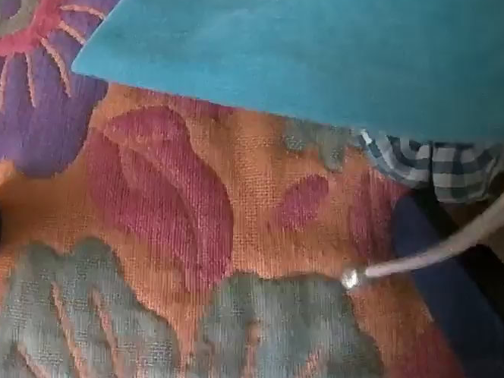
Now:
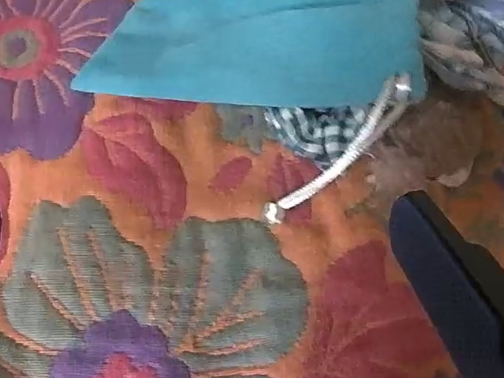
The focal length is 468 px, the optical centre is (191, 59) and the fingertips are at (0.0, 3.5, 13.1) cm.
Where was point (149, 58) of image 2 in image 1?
[182, 32]
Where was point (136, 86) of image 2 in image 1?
[162, 78]
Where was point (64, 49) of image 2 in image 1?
[69, 7]
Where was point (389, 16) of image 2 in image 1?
out of view
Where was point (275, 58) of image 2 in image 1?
[367, 44]
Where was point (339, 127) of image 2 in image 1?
[455, 150]
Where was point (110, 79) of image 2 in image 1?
[127, 63]
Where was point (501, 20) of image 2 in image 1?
out of view
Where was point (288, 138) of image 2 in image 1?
[382, 159]
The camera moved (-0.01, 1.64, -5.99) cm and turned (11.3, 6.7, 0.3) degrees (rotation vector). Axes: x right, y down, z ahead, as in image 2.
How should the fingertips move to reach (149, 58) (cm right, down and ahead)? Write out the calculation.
Same point in image 1: (182, 32)
Lens distortion: small
Corrected for the turn = (182, 32) rotated by (-11.3, -6.7, -0.3) degrees = (126, 125)
Disparity in y = 125 - 58 = 67 px
Pixels from centre = 125 - 59 = 66 px
Depth = (focal length * move down - pixels from centre * move ahead) / disparity = (468 * 1.64 - 66 * (-5.99)) / 67 = (767.52 - (-395.34)) / 67 = 1162.86 / 67 = 17.4 cm
Right of the camera = (x - centre x) * depth / focal length = (149 - 191) * 17.4 / 468 = -1.6 cm
Down from the camera = (y - centre y) * depth / focal length = (58 - 59) * 17.4 / 468 = 0.0 cm
From the fingertips = (right, down, depth) - fingertips = (-1.6, 0.0, 17.4) - (0.0, 3.5, 13.1) = (-1.6, -3.5, 4.3) cm
Between the fingers? no
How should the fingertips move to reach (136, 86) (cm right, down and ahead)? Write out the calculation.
Same point in image 1: (162, 78)
Lens distortion: small
Corrected for the turn = (162, 78) rotated by (-11.3, -6.7, -0.3) degrees = (105, 174)
Disparity in y = 174 - 86 = 88 px
Pixels from centre = 174 - 59 = 115 px
Depth = (focal length * move down - pixels from centre * move ahead) / disparity = (468 * 1.64 - 115 * (-5.99)) / 88 = (767.52 - (-688.85)) / 88 = 1456.37 / 88 = 16.5 cm
Right of the camera = (x - centre x) * depth / focal length = (136 - 191) * 16.5 / 468 = -1.9 cm
Down from the camera = (y - centre y) * depth / focal length = (86 - 59) * 16.5 / 468 = 1.0 cm
From the fingertips = (right, down, depth) - fingertips = (-1.9, 1.0, 16.5) - (0.0, 3.5, 13.1) = (-1.9, -2.5, 3.4) cm
Between the fingers? no
